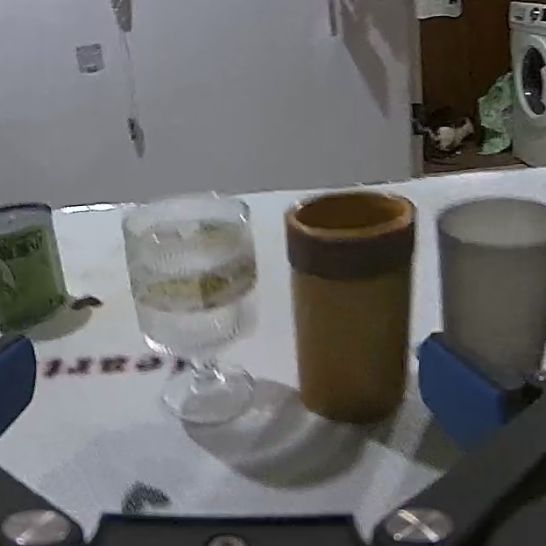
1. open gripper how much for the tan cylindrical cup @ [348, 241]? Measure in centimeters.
6.1 centimeters.
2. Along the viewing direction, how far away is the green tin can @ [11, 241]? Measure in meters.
0.469 meters.
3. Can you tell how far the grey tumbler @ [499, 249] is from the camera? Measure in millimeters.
294 millimeters.
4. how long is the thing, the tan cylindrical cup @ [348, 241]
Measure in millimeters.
130 millimeters.
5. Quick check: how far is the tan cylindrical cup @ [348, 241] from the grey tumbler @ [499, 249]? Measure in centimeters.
7.4 centimeters.
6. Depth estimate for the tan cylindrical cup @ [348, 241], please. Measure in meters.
0.309 meters.
